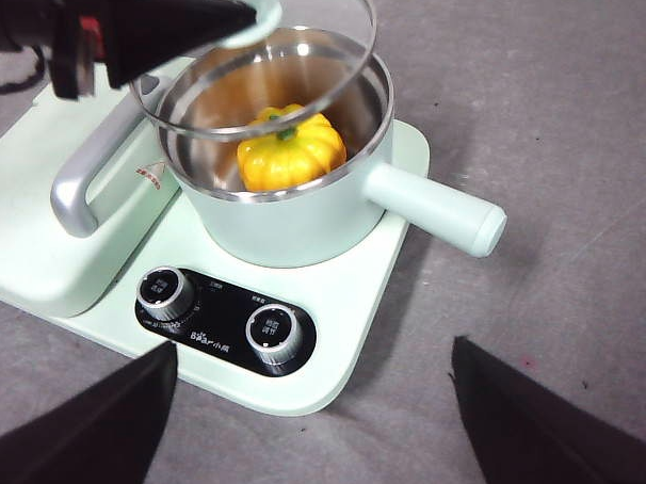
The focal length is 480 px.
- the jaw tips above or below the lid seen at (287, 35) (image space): Below.
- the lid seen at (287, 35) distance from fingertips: 28 cm.
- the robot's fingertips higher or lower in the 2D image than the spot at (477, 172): Lower.
